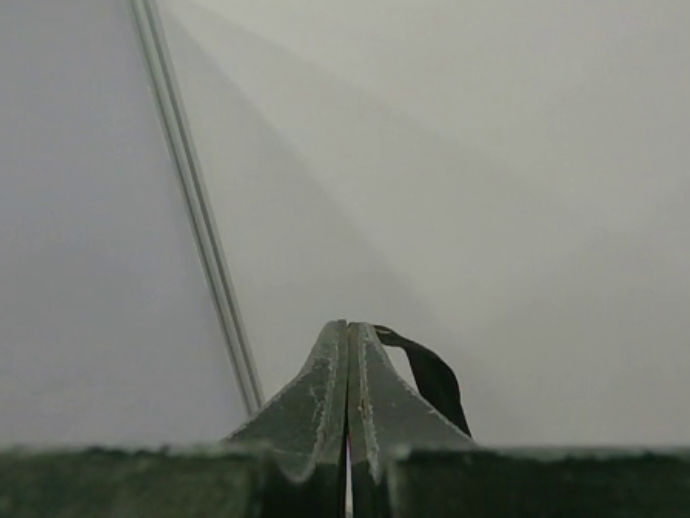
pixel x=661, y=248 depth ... 0.603 metres.
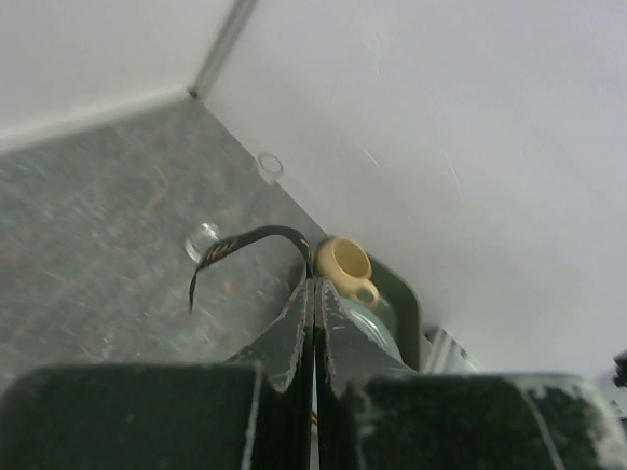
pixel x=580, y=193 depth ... 0.667 metres.
